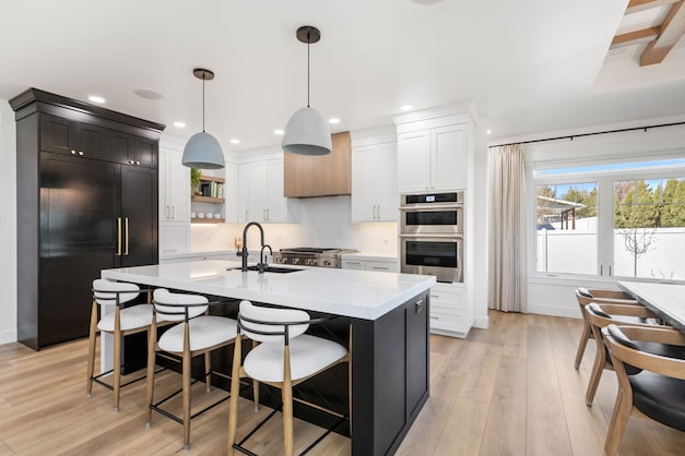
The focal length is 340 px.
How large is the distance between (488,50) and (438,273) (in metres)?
2.35

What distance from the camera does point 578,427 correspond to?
2157 millimetres

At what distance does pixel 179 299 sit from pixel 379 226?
11.7 ft

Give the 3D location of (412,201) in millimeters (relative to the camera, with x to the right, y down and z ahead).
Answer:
(867, -331, 4166)

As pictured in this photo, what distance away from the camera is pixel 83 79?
3170 mm

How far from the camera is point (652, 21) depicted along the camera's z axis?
9.52 ft

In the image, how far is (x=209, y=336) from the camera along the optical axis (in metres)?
2.03

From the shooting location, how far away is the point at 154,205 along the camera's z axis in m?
4.50

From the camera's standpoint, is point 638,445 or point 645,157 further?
point 645,157

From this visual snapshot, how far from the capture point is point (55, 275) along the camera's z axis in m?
3.55

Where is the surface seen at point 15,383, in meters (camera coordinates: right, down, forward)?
(-2.68, 1.28, 2.75)

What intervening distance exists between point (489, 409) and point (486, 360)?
959 millimetres

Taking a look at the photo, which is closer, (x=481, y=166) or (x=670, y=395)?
(x=670, y=395)

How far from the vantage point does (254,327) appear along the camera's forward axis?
1614mm

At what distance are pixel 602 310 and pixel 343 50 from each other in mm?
2721

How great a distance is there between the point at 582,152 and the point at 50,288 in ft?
22.3

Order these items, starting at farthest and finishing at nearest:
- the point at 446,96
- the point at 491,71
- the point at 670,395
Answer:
the point at 446,96 > the point at 491,71 > the point at 670,395

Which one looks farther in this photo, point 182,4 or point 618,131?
point 618,131

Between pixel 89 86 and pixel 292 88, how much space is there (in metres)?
2.02

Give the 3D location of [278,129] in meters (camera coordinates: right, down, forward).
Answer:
(-0.92, -1.42, 4.81)

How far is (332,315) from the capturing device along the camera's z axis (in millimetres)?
2028

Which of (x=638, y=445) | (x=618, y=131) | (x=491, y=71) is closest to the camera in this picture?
(x=638, y=445)

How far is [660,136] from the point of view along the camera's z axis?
4294mm
